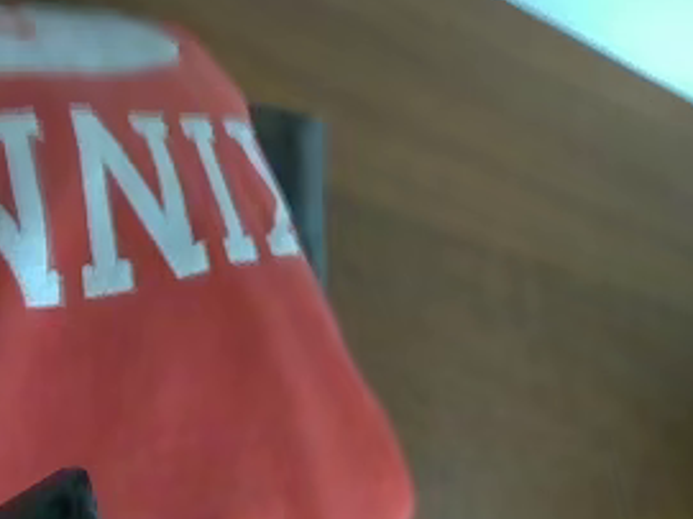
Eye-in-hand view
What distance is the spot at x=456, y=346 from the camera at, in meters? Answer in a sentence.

The camera is separated from the spot at x=456, y=346 by 0.380 meters.

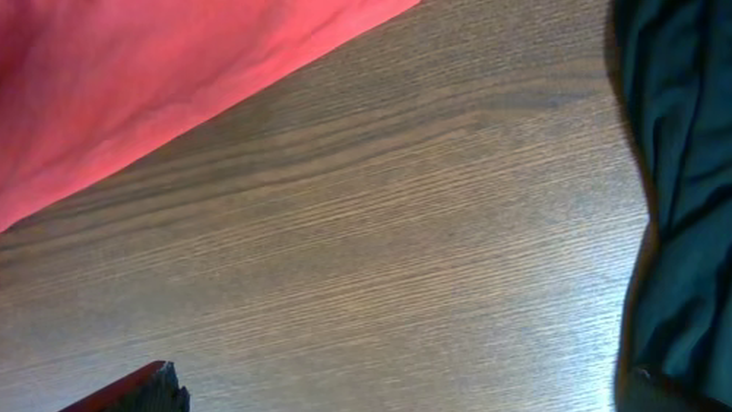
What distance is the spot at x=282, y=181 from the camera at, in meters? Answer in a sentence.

The camera is separated from the spot at x=282, y=181 by 0.286 meters.

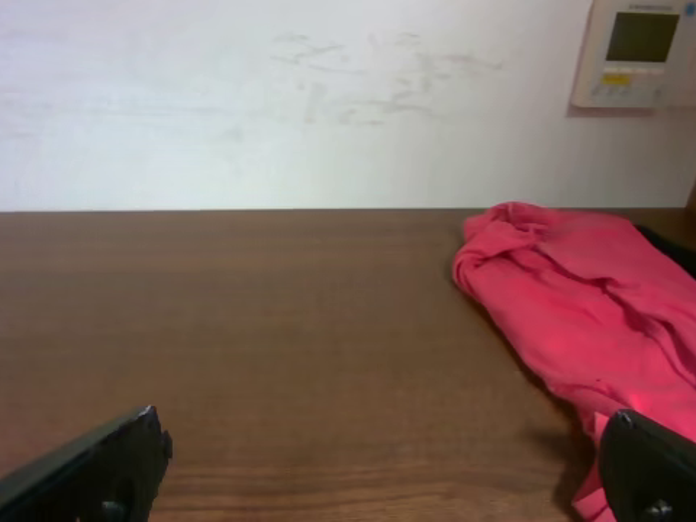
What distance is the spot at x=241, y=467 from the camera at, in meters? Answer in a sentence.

The camera is separated from the spot at x=241, y=467 by 0.288 meters.

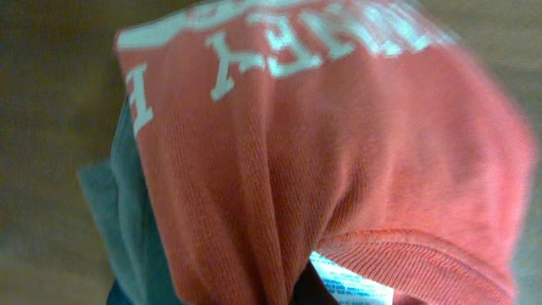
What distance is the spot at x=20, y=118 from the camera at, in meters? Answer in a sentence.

The camera is separated from the spot at x=20, y=118 by 0.311 meters.

